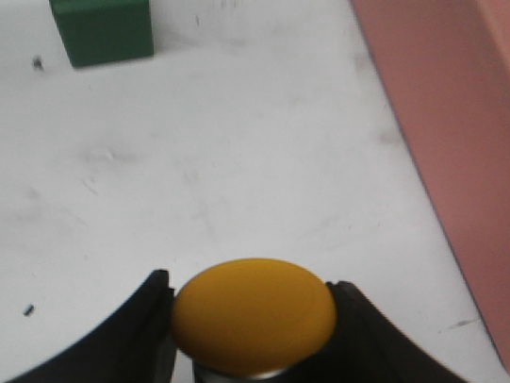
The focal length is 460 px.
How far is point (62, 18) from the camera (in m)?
0.239
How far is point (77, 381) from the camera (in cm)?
7.1
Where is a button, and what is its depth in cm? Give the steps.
Location: (255, 316)
Edge pixels: (172, 317), (336, 317)
Size in pixels = 336 - 172 = 164 px
True size ≈ 3.8 cm
Distance = focal length · true size / size in pixels = 460 · 3.8 / 164 = 10.7 cm
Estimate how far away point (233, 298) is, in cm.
10.8
